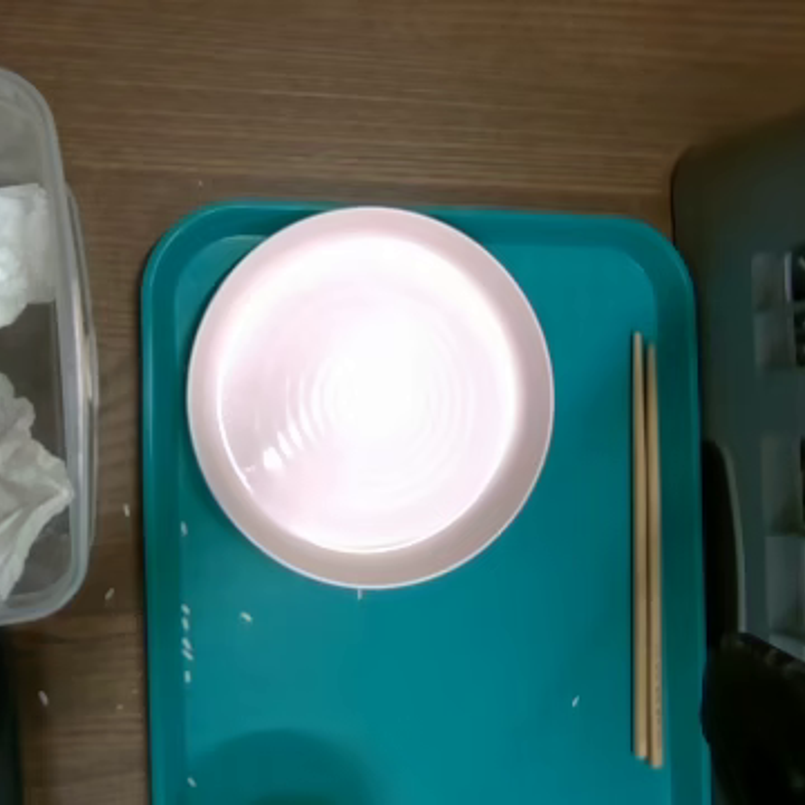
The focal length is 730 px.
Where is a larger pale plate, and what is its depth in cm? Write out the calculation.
Location: (370, 365)
Endpoints: (371, 209), (371, 586)
Apparent size = 586 - 209 = 377 px
Real size ≈ 18.9 cm
Distance = focal length · real size / apparent size = 730 · 18.9 / 377 = 36.6 cm
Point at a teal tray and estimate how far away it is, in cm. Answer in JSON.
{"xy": [430, 694], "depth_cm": 38.3}
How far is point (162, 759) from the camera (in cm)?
34.2
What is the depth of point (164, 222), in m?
0.358
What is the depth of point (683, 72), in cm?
44.1
